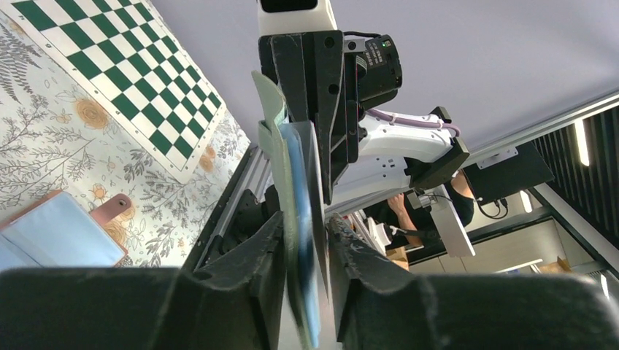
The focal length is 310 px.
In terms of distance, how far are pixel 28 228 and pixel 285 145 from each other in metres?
0.318

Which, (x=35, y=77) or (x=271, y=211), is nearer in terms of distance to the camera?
(x=35, y=77)

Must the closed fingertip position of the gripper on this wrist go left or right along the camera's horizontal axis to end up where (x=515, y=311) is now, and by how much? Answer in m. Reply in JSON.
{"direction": "right", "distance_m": 0.023}

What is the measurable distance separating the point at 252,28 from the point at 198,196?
0.427m

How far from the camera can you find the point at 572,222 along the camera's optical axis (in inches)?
164.14

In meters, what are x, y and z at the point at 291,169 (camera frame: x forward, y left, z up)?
(0.122, 0.008, 0.003)

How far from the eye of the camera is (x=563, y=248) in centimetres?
402.7

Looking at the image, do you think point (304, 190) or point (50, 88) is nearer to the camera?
point (304, 190)

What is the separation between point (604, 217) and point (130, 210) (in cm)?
519.6

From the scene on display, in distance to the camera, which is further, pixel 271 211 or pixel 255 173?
pixel 255 173

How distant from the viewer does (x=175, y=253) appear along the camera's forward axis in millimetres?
455

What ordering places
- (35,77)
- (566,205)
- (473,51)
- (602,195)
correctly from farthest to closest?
(566,205), (602,195), (473,51), (35,77)

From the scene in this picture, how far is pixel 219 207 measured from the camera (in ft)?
1.973

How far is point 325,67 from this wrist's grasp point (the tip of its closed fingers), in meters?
0.115

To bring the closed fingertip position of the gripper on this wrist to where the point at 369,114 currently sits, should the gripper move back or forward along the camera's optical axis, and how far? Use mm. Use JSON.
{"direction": "forward", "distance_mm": 266}

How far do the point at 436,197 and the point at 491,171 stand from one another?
21.9 centimetres

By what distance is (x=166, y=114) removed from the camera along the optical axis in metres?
0.569

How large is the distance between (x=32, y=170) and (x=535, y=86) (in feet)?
3.211

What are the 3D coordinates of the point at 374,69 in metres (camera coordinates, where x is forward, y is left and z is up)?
(0.302, -0.062, 0.105)

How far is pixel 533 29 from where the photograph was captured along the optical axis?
700 mm

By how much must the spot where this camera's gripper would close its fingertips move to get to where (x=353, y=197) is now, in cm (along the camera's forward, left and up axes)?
(41.4, -7.9, -1.5)

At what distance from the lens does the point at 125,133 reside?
46.5 cm

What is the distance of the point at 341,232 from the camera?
0.115m

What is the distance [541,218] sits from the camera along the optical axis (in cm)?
444.1

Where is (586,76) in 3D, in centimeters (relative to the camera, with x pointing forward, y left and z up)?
(74.8, -66.3, 24.6)

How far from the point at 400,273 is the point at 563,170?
546.0 centimetres

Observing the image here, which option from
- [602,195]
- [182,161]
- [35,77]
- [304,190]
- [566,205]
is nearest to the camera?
[304,190]
